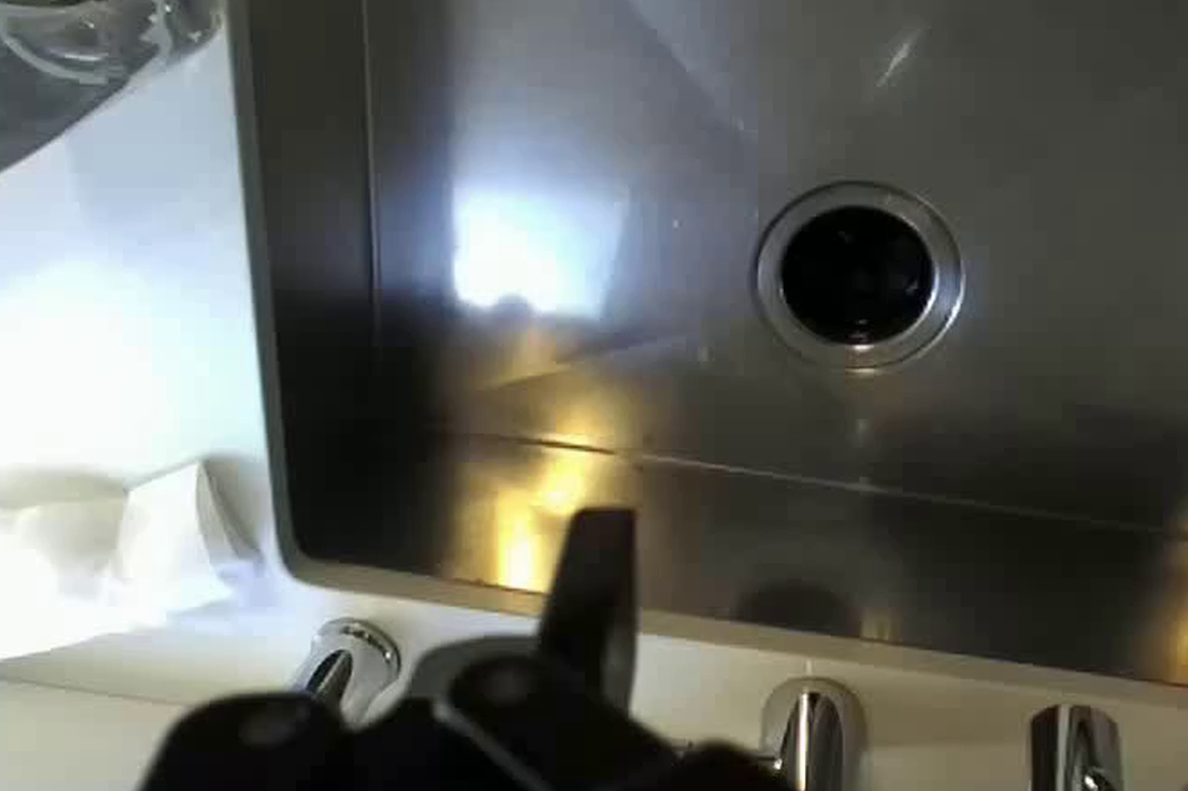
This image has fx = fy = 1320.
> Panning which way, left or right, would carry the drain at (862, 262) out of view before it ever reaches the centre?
left
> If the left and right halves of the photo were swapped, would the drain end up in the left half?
yes
